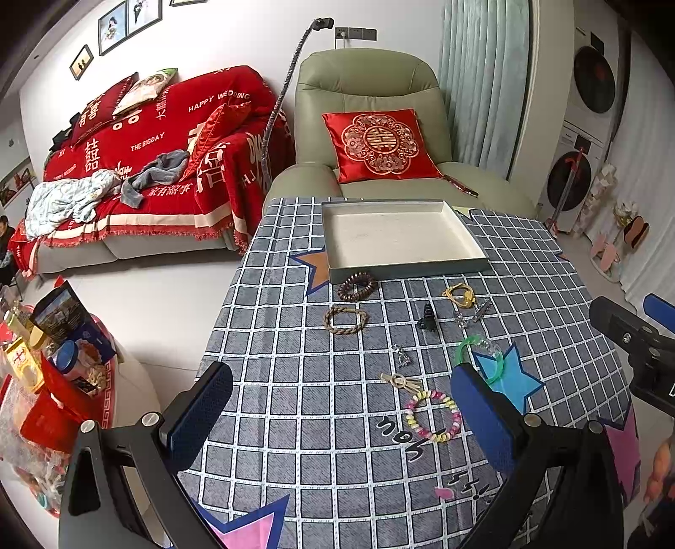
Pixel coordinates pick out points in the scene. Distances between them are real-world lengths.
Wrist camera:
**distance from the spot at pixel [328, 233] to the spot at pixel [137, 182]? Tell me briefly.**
Estimated: 114.2cm.

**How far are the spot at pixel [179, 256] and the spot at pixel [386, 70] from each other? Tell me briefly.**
Straight line: 150.5cm.

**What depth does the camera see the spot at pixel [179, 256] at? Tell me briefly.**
I'd estimate 132.1cm.

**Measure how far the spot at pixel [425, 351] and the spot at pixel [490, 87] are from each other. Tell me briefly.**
Somewhere around 122.5cm.

